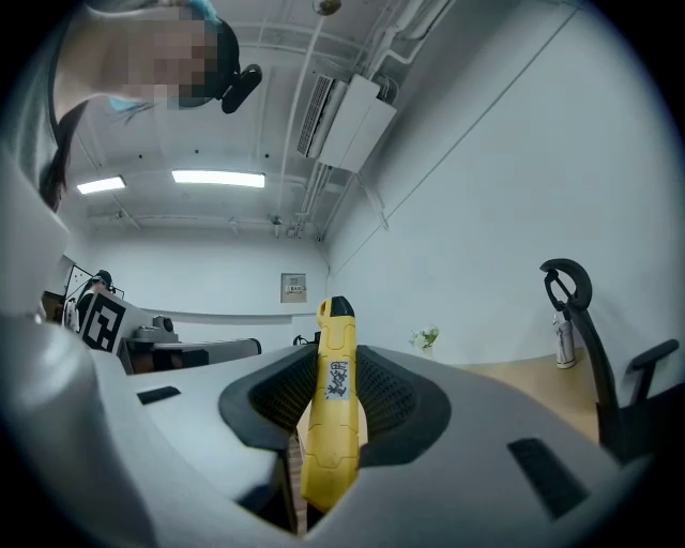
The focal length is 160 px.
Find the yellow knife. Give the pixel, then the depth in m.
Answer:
(331, 412), 0.081 m

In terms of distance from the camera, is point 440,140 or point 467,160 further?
point 440,140

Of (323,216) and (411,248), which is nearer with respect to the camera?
(411,248)

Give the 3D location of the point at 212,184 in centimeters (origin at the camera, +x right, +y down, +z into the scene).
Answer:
(-205.7, -137.6, 205.0)

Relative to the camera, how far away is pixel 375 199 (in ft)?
5.91

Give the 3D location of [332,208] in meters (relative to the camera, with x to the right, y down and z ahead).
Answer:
(-0.121, -1.141, 2.910)

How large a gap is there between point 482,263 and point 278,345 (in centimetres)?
290.1

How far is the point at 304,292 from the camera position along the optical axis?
2960 mm

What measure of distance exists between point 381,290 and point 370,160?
172.8 centimetres

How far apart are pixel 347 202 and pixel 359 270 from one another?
1.17 meters

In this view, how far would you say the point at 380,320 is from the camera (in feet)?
5.49

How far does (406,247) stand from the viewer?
1375mm

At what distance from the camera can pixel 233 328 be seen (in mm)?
2355

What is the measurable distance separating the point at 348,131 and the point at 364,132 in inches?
6.57

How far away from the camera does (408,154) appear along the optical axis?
130.1cm

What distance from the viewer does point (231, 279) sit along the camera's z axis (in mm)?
2537

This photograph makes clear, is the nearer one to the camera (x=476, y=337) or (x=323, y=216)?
(x=476, y=337)

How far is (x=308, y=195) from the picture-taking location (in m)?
2.37
